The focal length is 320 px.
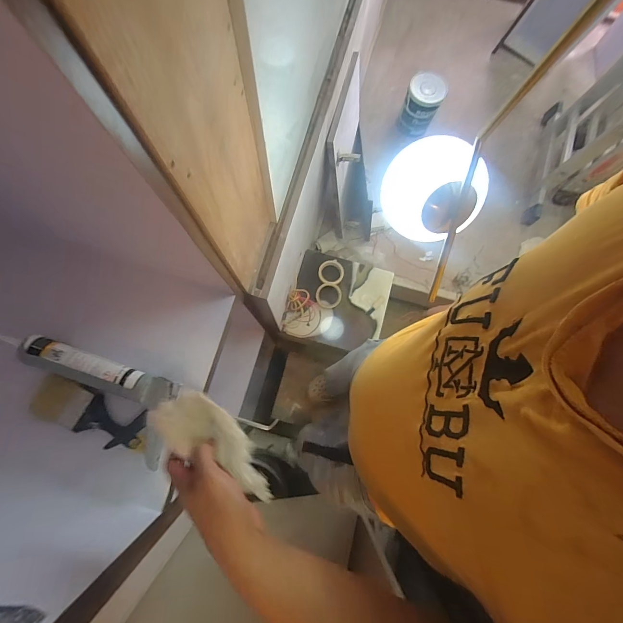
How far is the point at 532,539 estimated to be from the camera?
0.561ft

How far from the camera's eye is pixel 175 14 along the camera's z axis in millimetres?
223

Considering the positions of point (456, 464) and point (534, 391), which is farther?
point (456, 464)

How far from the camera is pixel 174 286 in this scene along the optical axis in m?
0.631

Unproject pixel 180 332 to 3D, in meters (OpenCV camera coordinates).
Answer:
(-0.272, 0.043, 0.652)

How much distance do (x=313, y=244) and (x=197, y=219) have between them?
1.126 meters

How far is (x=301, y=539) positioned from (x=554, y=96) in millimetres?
2344

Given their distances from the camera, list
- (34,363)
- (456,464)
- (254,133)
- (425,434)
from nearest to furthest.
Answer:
(456,464) → (425,434) → (254,133) → (34,363)

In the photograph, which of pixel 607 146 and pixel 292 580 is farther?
pixel 607 146

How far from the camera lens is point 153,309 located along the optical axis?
25.45 inches

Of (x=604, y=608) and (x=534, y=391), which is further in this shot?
(x=534, y=391)

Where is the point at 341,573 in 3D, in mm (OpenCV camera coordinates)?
(30, 269, 329)

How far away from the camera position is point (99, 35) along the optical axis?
168 millimetres

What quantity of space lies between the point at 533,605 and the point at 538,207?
1.847 metres

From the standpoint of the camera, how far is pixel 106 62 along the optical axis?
0.588 ft

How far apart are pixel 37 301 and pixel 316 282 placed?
0.850 m

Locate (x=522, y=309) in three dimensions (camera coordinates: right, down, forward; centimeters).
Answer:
(16.6, -0.2, 25.1)

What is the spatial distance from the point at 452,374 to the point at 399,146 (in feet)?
5.877

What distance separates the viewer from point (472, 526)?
203 mm

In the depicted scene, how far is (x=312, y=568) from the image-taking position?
1.053ft

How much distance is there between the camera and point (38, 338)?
0.559m

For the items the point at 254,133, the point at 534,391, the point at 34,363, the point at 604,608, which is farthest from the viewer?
the point at 34,363

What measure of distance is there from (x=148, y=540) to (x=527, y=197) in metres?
1.939
